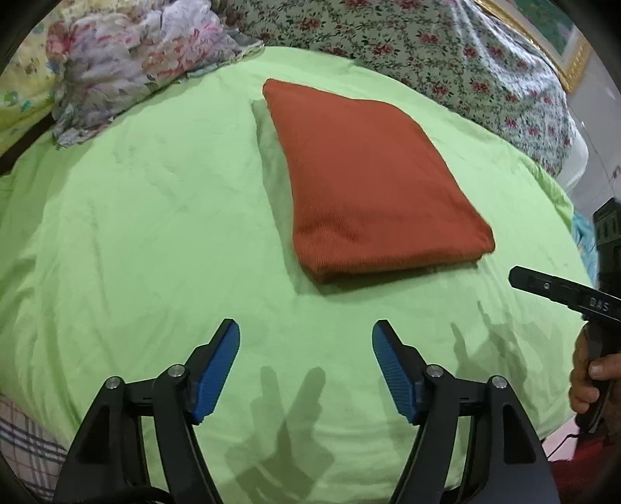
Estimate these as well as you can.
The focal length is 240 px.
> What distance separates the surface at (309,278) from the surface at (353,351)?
~7 cm
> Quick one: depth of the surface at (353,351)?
~17 cm
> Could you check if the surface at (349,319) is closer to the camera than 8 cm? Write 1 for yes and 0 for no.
0
